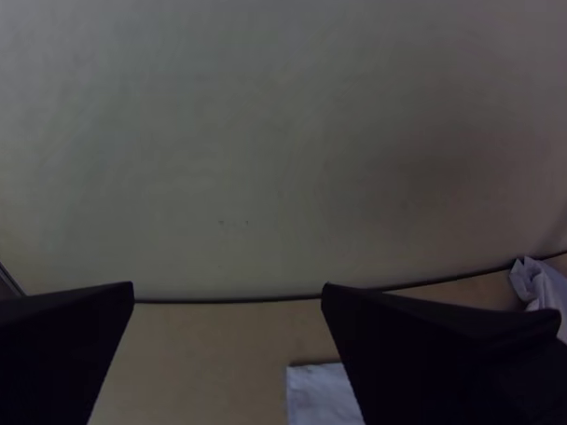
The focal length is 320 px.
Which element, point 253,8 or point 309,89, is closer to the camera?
point 253,8

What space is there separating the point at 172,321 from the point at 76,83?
1.075ft

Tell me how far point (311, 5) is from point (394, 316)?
0.849 ft

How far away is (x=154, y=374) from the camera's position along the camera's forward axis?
13.76 inches

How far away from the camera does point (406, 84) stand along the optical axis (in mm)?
289

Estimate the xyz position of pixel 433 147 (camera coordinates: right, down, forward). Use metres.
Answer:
(0.175, -0.072, 0.339)

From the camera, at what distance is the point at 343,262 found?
43.6 centimetres

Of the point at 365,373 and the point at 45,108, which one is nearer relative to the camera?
the point at 365,373

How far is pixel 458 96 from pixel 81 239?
0.488 meters

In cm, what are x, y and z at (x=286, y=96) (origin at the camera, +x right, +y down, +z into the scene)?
(0.5, -10.7, 28.5)

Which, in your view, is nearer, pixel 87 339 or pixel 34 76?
pixel 87 339

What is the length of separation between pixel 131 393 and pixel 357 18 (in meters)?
0.481

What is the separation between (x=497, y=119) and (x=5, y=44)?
54.8cm

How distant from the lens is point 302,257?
0.420 m

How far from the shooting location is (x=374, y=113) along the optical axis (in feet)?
1.005

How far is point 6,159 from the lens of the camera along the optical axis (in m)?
0.269

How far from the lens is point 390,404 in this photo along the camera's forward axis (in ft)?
0.222

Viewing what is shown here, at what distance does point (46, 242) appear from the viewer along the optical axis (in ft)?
1.162

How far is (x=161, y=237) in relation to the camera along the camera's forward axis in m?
0.371

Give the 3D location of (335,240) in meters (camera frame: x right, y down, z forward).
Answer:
(0.066, 0.036, 0.409)

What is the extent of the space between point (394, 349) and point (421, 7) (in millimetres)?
303

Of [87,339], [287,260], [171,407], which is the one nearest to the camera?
[87,339]

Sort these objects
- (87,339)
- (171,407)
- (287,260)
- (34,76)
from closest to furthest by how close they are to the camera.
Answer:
(87,339)
(34,76)
(171,407)
(287,260)
